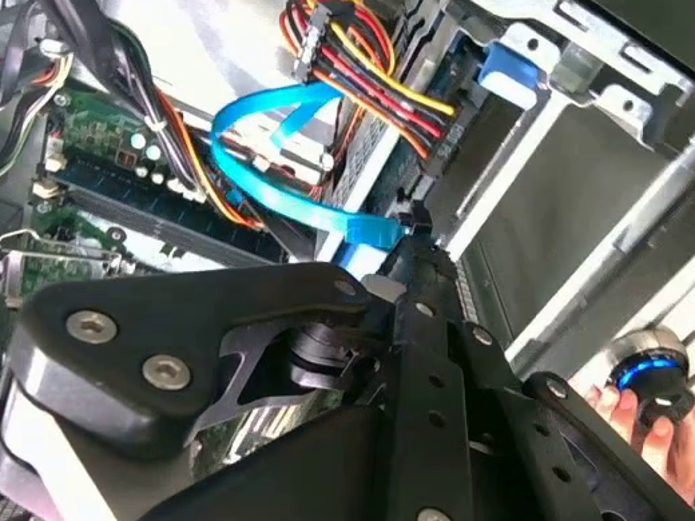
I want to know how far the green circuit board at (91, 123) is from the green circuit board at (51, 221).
approx. 7.3 cm

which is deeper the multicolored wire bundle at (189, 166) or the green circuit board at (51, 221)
the green circuit board

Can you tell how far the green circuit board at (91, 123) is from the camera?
approx. 29.3 cm

